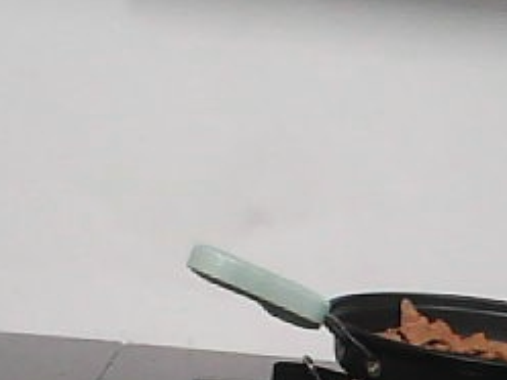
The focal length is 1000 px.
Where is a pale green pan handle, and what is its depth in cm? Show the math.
Location: (258, 285)
Edges: (188, 256), (326, 318)
Size in pixels = √((326 − 188)² + (318 − 256)²) = 151 px
True size ≈ 6.3 cm
Distance = focal length × true size / size in pixels = 1000 × 6.3 / 151 = 41.7 cm
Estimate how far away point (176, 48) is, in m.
0.70
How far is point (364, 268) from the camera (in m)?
0.74
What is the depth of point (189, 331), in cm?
75.2
